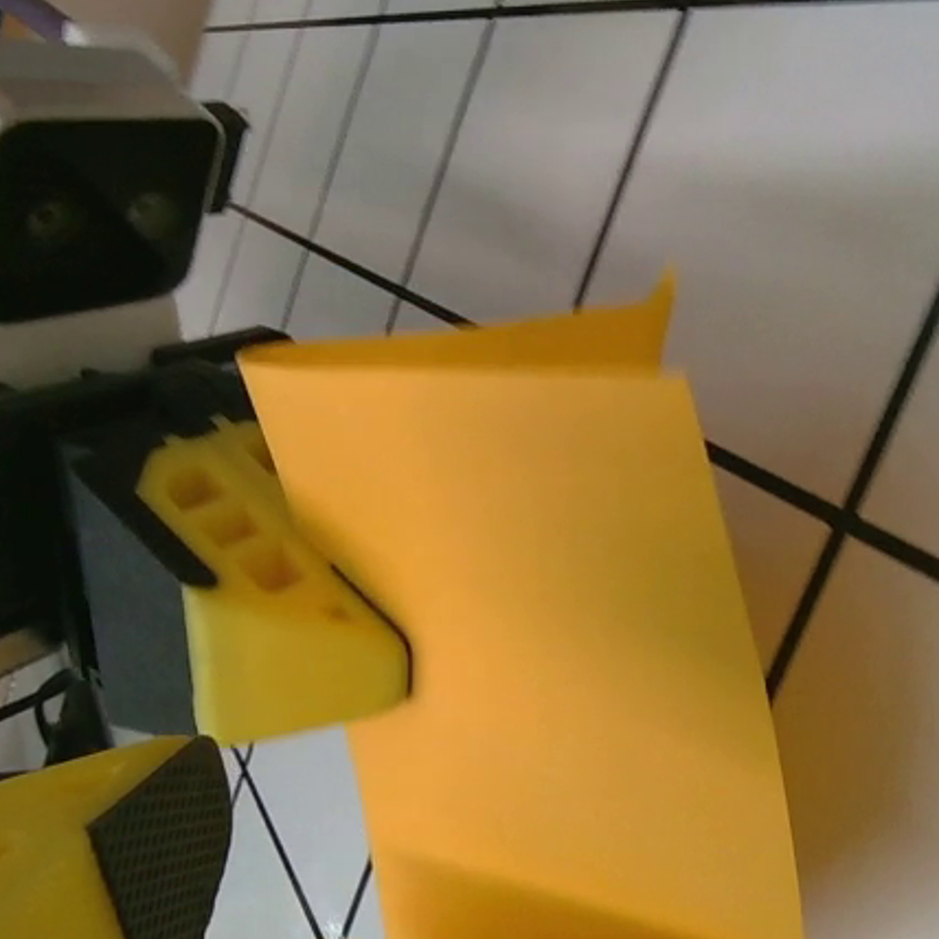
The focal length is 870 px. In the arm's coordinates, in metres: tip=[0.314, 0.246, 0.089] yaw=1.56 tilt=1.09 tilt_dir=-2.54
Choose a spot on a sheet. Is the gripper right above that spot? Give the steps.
Sheet: at (551, 648)
Going straight down, the gripper lands at: (772, 774)
Offset right in the image ≈ -0.026 m
Offset up in the image ≈ 0.019 m
Image right, in the arm's axes = (cos(yaw), sin(yaw)) = (cos(1.56), sin(1.56)) = (0.011, 1.000)
Image up, in the arm's axes = (-sin(yaw), cos(yaw)) = (-1.000, 0.011)
Move = offset right × image right + offset up × image up = -0.026 × (0.011, 1.000) + 0.019 × (-1.000, 0.011) = (-0.019, -0.026) m
Target = tip + move = (0.314, 0.246) + (-0.019, -0.026) = (0.295, 0.220) m
Length of the move = √((-0.019)² + (-0.026)²) = 0.032 m
Lined up (within 0.02 m)? 0.032 ≥ 0.02, so no
